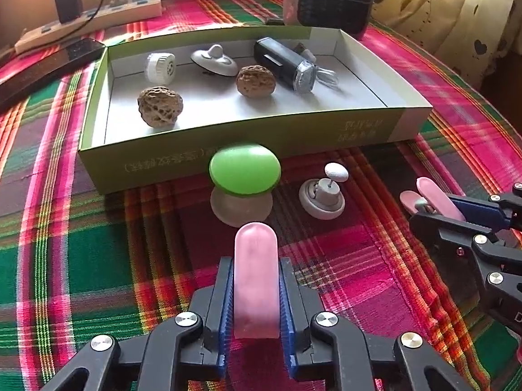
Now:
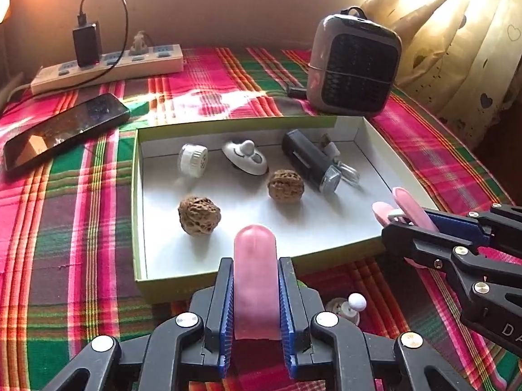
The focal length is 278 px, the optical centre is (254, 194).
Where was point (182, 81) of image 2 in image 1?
[159, 22]
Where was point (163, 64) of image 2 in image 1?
[141, 10]
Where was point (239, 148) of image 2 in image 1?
[207, 53]
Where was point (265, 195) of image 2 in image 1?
[235, 93]
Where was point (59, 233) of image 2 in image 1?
[27, 151]
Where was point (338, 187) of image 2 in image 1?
[314, 87]
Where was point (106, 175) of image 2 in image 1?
[78, 96]
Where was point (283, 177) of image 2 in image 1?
[250, 70]
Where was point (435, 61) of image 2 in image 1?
[421, 3]
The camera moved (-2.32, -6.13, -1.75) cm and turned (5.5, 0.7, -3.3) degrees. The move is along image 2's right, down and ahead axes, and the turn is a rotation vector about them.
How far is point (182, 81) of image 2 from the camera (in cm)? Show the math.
In image 1: (159, 22)
Lens distortion: too large to triangulate
Estimated depth ≈ 36.8 cm
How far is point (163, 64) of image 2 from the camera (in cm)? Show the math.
In image 1: (141, 10)
Lens distortion: too large to triangulate
Estimated depth ≈ 37.1 cm
